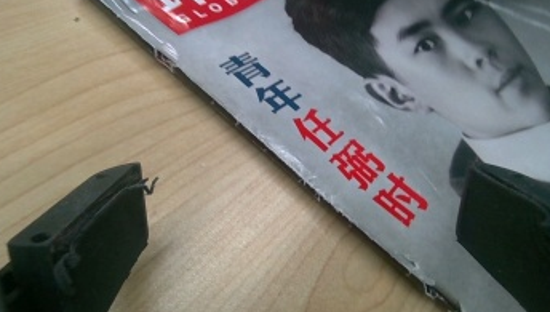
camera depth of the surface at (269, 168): 5.1 in
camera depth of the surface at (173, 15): 6.2 in
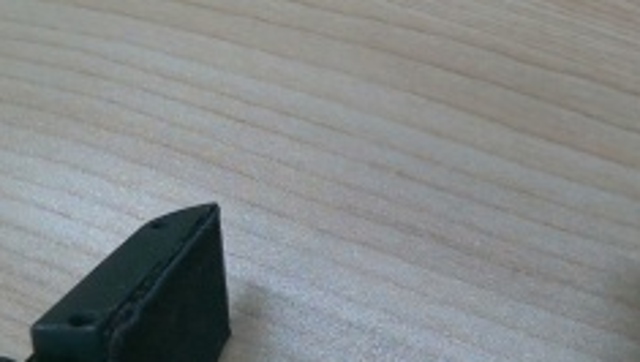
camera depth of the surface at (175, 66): 5.4 in
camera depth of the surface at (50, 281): 4.4 in
